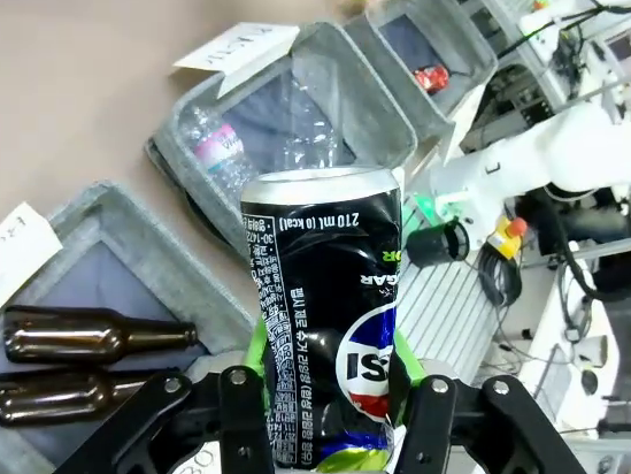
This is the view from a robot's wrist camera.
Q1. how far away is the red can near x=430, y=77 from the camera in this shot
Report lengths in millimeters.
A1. 667 millimeters

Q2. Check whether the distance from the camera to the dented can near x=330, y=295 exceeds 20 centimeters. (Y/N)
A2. N

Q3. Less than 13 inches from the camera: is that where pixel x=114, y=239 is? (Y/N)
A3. N

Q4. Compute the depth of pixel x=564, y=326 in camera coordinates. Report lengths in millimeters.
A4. 942 millimeters

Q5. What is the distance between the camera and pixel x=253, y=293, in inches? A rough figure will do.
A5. 19 inches

